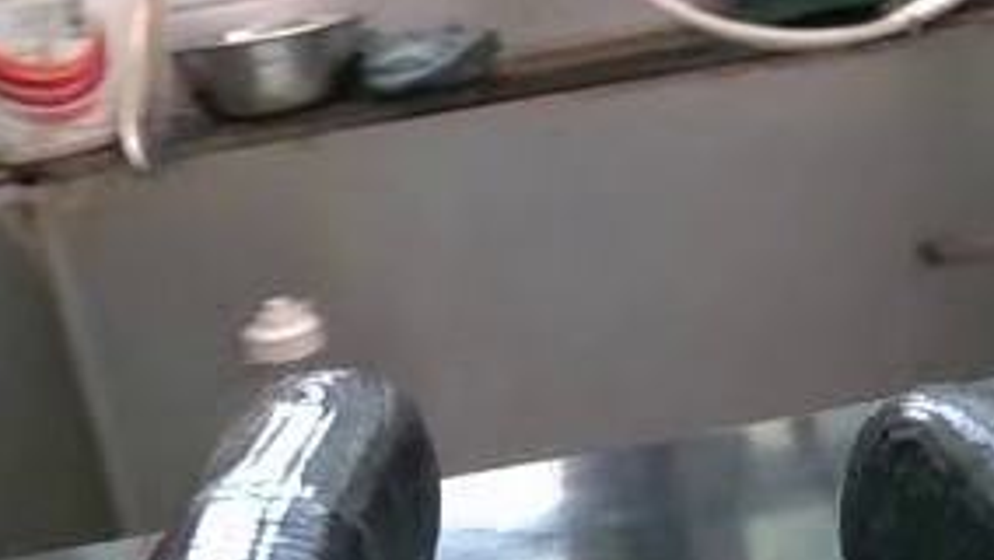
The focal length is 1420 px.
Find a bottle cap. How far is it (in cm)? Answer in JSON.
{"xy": [281, 330], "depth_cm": 52.4}
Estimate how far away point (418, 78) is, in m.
0.564
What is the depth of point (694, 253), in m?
0.604
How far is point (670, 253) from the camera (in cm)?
60.2
